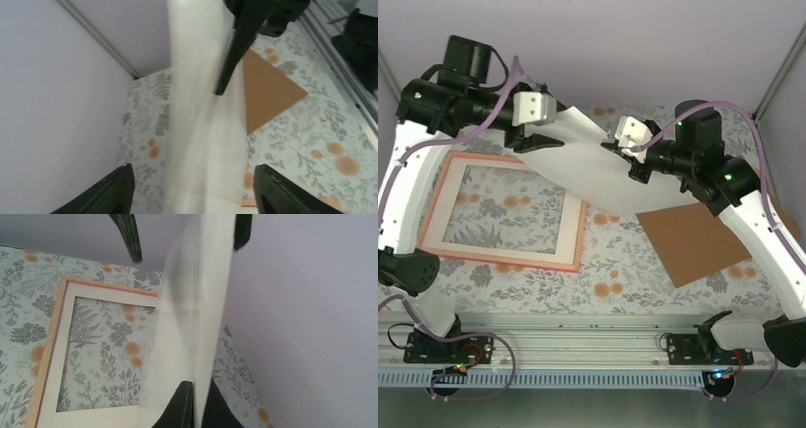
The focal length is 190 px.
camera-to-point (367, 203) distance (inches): 14.1
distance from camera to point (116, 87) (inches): 31.2
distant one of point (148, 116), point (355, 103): point (148, 116)
